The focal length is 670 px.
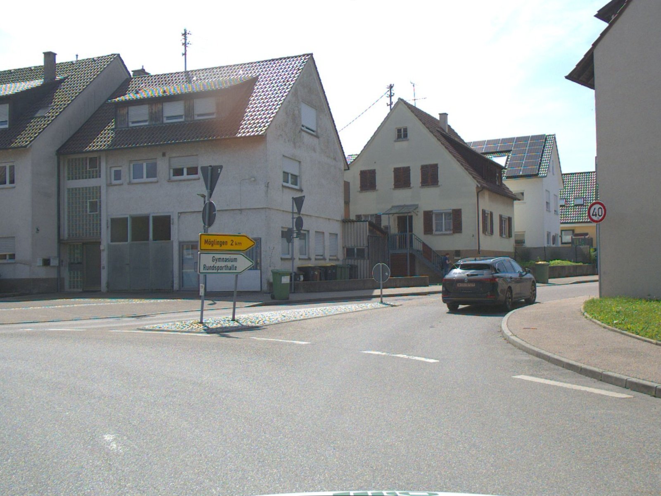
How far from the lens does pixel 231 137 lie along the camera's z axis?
2795cm

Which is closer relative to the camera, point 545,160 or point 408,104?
point 408,104

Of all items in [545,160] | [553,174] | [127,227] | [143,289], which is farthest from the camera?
[553,174]

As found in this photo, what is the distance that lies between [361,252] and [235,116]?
47.9 feet

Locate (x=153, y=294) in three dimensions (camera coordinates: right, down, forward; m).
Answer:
(-7.58, 1.90, 28.86)

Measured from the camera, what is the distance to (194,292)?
29.0 meters

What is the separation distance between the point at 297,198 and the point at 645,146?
16125 millimetres

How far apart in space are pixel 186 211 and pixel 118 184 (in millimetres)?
3902

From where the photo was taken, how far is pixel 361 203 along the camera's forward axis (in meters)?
41.3

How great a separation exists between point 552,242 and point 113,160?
3365cm

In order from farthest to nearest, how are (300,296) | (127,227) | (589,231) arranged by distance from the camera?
1. (589,231)
2. (127,227)
3. (300,296)

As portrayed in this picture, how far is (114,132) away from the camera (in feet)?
103

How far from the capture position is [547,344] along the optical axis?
441 inches

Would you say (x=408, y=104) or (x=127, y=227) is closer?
(x=127, y=227)

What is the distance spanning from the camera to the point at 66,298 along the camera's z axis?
27.5m

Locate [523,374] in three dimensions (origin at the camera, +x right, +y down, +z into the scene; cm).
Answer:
(262, 164, 899)

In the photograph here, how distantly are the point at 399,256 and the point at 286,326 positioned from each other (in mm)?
23729

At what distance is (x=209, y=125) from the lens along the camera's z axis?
2933cm

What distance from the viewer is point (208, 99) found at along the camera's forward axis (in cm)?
3001

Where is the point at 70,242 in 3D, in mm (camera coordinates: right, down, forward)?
(-11899, -248, 30931)

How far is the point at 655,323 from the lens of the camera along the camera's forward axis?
1231 cm

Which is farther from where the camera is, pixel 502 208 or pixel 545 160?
pixel 545 160

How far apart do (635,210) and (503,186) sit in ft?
90.5
